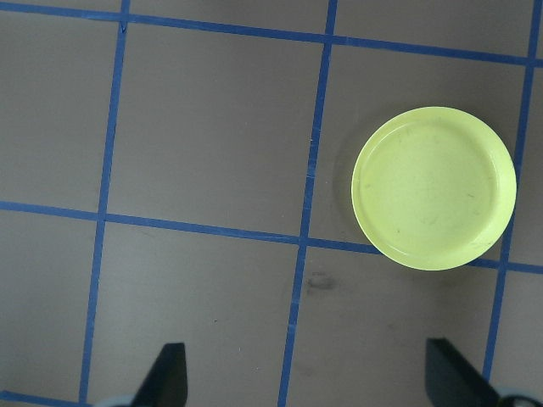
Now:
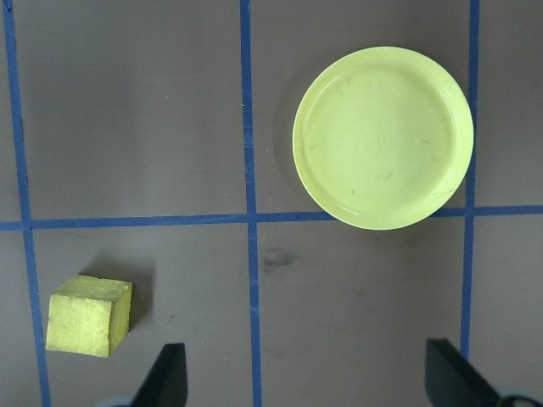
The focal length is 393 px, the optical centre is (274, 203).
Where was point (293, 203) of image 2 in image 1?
[343, 234]
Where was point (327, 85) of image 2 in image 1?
[389, 133]
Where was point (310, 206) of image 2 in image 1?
[357, 238]
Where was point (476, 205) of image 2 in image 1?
[510, 260]
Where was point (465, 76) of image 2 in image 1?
[513, 143]
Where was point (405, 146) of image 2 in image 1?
[451, 197]
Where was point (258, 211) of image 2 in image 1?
[310, 236]
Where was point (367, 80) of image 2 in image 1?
[425, 133]
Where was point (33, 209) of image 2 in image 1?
[110, 203]
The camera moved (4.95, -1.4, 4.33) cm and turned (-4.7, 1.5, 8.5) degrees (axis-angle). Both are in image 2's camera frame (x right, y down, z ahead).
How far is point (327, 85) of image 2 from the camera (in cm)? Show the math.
In image 1: (389, 133)
Lens distortion: small
Corrected for the turn = (389, 133) rotated by (4.7, -1.5, -8.5) degrees = (366, 84)
Parallax in x = 366 − 327 = 39 px
Pixels from centre = 366 − 274 = 92 px
Depth = (focal length × move right − pixels from centre × move ahead) ÷ parallax = (393 × 4.95 − 92 × 4.33) ÷ 39 = (1945.35 − 398.36) ÷ 39 = 1546.99 ÷ 39 = 39.7 cm
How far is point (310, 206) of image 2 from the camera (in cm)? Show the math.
In image 1: (357, 238)
Lens distortion: small
Corrected for the turn = (357, 238) rotated by (4.7, -1.5, -8.5) degrees = (348, 194)
Parallax in x = 348 − 310 = 38 px
Pixels from centre = 348 − 274 = 74 px
Depth = (focal length × move right − pixels from centre × move ahead) ÷ parallax = (393 × 4.95 − 74 × 4.33) ÷ 38 = (1945.35 − 320.42) ÷ 38 = 1624.93 ÷ 38 = 42.8 cm
